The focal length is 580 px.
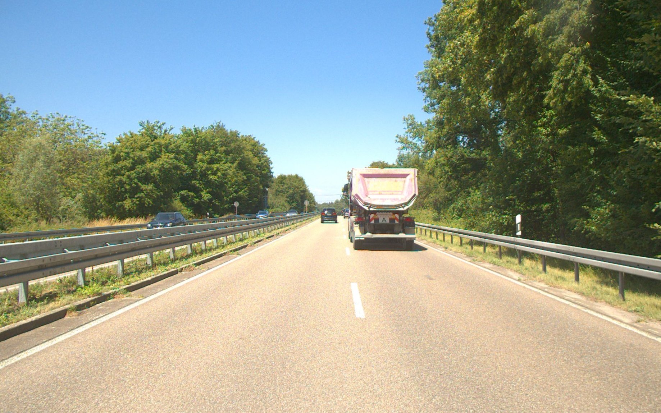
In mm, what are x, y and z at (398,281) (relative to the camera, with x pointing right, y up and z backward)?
(1497, -1588, -12845)

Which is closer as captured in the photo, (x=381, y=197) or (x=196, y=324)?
(x=196, y=324)

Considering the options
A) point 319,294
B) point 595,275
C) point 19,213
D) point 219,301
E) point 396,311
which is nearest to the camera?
point 396,311

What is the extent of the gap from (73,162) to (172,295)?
43.7 m

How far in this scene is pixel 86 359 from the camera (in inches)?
237

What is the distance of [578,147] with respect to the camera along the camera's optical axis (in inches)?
651

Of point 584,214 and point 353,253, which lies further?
point 353,253

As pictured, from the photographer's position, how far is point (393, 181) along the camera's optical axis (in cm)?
2146

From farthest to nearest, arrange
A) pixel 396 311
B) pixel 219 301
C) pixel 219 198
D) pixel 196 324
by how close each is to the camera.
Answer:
pixel 219 198
pixel 219 301
pixel 396 311
pixel 196 324

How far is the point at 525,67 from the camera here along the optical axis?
18229mm

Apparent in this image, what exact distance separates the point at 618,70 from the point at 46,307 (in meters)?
13.6

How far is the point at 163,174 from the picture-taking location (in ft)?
193

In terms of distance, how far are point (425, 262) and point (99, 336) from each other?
39.0 ft

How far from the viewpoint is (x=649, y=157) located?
39.7ft

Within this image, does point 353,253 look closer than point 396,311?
No

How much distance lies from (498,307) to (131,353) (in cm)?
578

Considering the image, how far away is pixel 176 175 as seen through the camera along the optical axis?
60.4 meters

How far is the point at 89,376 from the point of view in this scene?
5465mm

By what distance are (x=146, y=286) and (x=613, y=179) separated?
11.3 m

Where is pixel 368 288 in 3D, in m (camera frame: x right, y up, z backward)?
(0.76, -1.57, -11.65)

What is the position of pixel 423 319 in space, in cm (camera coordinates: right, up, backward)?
(133, -155, -836)

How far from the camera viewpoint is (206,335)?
720cm

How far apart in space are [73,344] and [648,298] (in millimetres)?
9710
